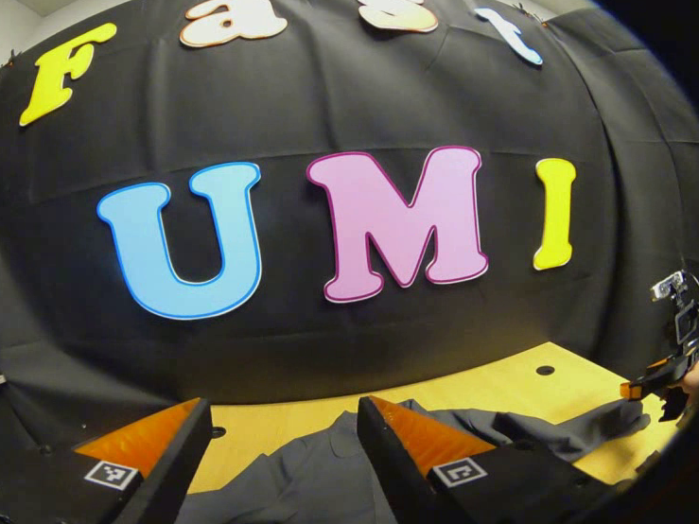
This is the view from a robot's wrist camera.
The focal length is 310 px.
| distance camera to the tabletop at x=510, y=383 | 25in |
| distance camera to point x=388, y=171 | 21in |
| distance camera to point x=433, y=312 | 25in |
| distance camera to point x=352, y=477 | 16in |
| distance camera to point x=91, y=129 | 16in |
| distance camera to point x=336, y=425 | 23in |
